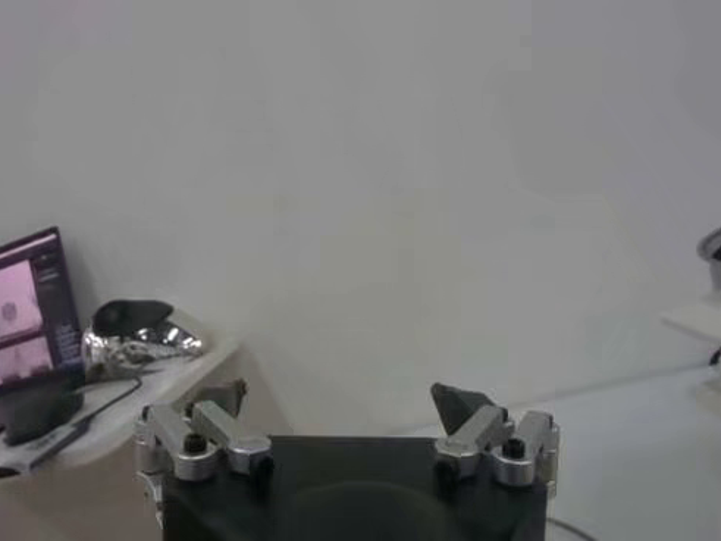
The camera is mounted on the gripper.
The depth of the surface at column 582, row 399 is 0.666 meters.
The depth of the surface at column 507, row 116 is 0.656 meters.
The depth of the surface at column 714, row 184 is 0.634 meters.
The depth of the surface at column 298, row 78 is 0.685 meters.
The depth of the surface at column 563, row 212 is 0.664 meters.
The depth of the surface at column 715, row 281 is 0.347 meters.
